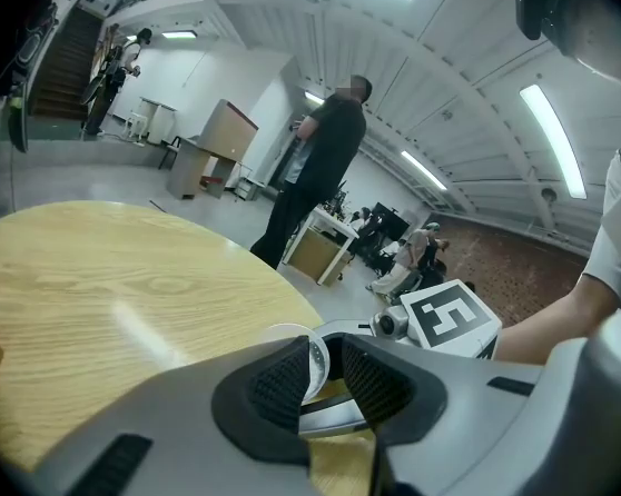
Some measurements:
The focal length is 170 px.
In the comparison between the point at (x=263, y=132) and the point at (x=469, y=175), the closer to the camera is the point at (x=469, y=175).
Between the point at (x=177, y=307) and the point at (x=449, y=184), the more distant from the lens is the point at (x=449, y=184).
From the viewpoint of this photo, the point at (x=416, y=170) is 3.68 m away.
A straight line from the point at (x=449, y=184) to the point at (x=430, y=134) would be 1.50 m long.
Seen from the camera, the point at (x=430, y=134) lies at a depth of 2.23 m.
The distance between the lens and the point at (x=292, y=102) is 3.24 m.
The 3D distance between the point at (x=416, y=170) and the point at (x=177, y=307) comes to 5.00 m.
